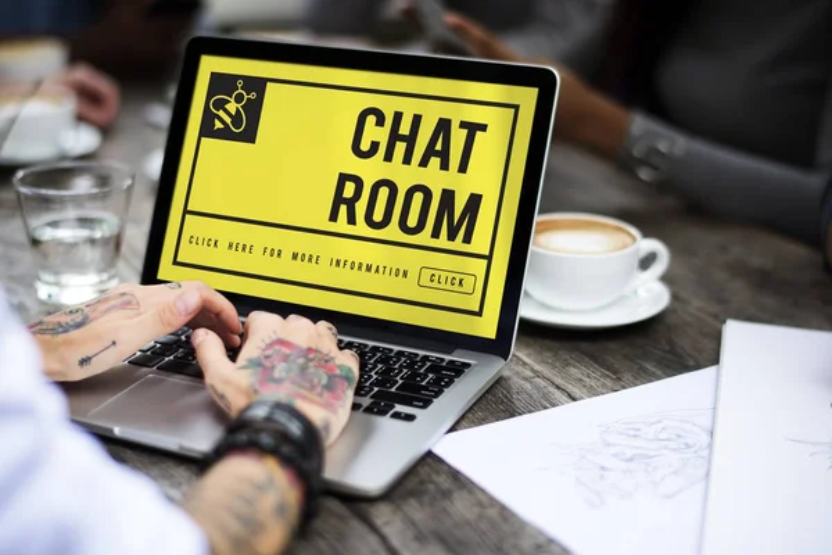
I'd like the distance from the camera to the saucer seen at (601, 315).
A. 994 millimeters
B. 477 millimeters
A
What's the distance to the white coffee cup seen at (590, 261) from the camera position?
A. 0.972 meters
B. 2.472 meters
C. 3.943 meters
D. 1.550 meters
A
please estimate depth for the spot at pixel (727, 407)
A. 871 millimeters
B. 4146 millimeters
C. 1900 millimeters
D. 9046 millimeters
A
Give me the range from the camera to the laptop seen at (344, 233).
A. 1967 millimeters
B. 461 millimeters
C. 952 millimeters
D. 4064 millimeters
C
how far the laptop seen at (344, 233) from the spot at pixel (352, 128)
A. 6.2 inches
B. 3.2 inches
B
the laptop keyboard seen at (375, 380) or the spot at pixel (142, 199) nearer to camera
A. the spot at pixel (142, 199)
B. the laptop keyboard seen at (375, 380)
B
